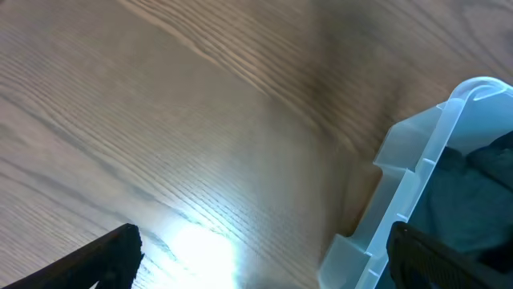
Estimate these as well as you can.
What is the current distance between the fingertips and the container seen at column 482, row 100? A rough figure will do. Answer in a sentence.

The separation between the fingertips and the container seen at column 482, row 100 measures 25 cm.

